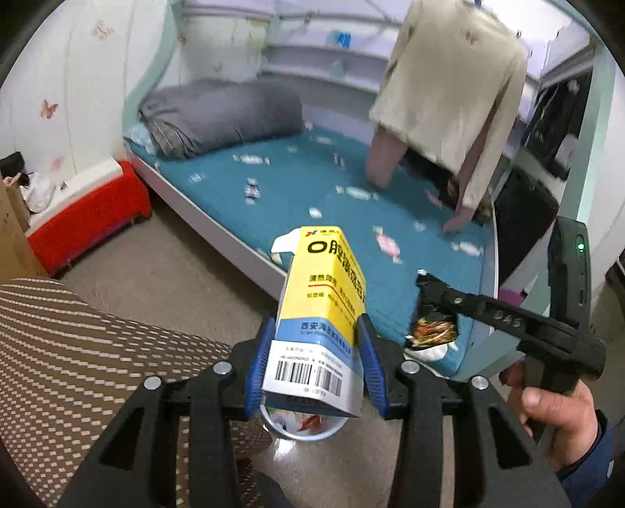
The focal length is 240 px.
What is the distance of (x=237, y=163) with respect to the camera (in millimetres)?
973

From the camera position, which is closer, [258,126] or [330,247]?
[330,247]

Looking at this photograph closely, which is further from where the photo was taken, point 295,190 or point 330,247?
point 295,190

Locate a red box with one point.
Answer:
(90, 219)

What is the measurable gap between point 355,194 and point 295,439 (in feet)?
2.843

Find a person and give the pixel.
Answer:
[560, 417]

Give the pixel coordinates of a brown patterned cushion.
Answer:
[78, 352]

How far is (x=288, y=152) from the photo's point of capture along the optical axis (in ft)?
3.723

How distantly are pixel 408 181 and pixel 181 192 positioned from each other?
41.95 inches

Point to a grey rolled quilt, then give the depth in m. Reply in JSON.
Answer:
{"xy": [219, 113], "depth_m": 0.925}

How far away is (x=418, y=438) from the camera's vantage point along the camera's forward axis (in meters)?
0.048

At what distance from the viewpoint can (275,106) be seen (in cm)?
112.5

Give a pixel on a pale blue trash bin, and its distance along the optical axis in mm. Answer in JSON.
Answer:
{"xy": [303, 428], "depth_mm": 621}

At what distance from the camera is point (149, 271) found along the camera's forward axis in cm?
99.1

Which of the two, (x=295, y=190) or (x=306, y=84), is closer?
(x=295, y=190)

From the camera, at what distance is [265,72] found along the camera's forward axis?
5.030 ft

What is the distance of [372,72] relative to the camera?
112.3cm

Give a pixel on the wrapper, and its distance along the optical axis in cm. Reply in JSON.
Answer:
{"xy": [432, 332], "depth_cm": 19.5}

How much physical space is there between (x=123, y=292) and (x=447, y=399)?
126.1 cm

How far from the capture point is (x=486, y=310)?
0.128 metres

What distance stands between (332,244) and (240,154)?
3.584ft

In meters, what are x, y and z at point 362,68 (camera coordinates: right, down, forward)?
(0.305, -1.217, 1.140)

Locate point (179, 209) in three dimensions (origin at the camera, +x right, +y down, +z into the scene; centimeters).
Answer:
(-57.0, -21.4, 88.0)
